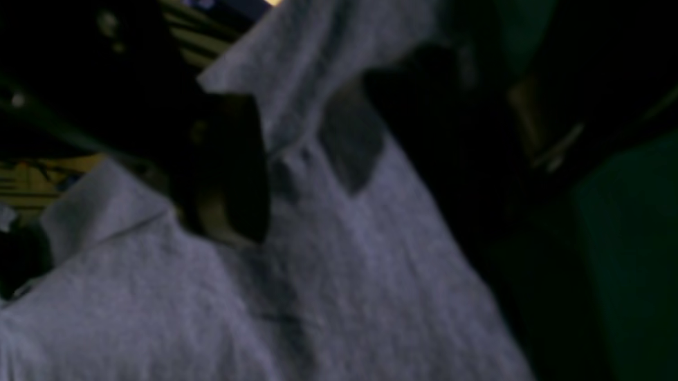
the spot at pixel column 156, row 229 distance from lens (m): 0.209
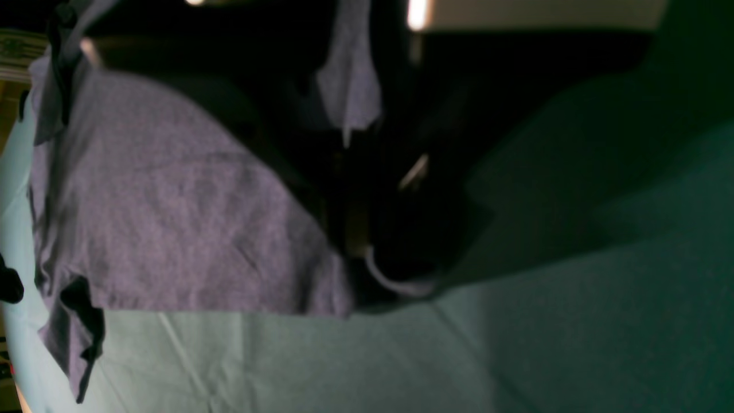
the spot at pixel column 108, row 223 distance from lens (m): 0.286
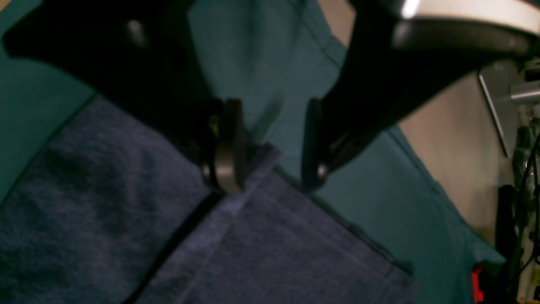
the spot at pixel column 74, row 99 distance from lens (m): 0.126
